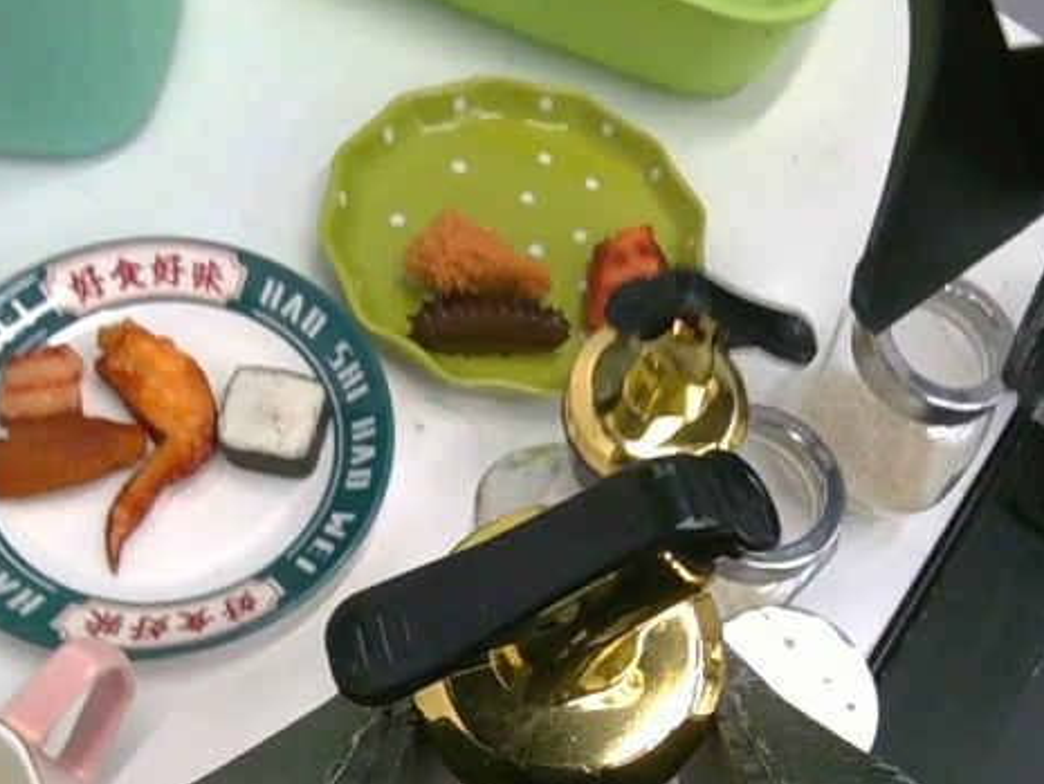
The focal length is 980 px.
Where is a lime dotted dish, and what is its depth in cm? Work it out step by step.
Pixel: (499, 149)
Edges: (392, 101), (583, 315)
Size in pixels = √((583 - 392)² + (315 - 101)²) = 287 px
Actual size ≈ 15.1 cm
Distance from the camera = focal length × actual size / size in pixels = 980 × 15.1 / 287 = 51.6 cm
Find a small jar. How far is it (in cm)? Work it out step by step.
Pixel: (901, 392)
Edges: (838, 334), (978, 446)
Size in pixels = √((978 - 838)² + (446 - 334)²) = 179 px
Actual size ≈ 7.8 cm
Distance from the camera = focal length × actual size / size in pixels = 980 × 7.8 / 179 = 42.7 cm
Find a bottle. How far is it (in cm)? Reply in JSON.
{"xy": [557, 666], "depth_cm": 10.5}
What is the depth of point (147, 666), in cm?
39.7
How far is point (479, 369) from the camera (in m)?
0.465
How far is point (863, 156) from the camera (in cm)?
58.0
